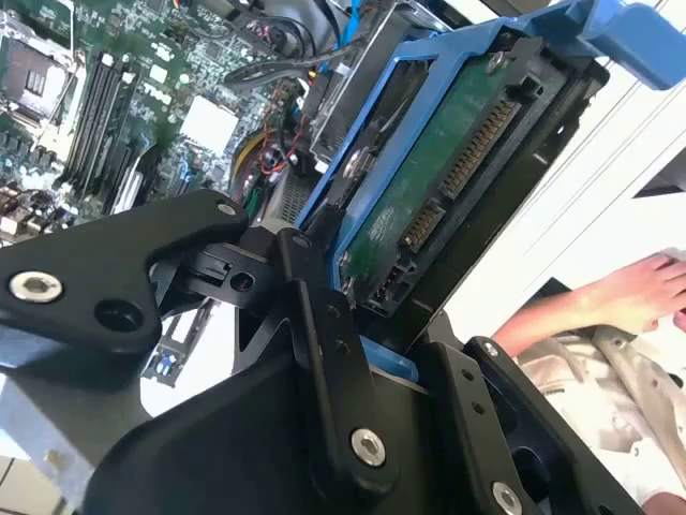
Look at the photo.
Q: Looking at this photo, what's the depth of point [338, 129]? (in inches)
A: 11.6 inches
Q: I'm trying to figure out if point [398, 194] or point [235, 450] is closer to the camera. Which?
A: point [235, 450]
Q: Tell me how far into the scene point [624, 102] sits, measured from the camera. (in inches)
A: 16.6 inches
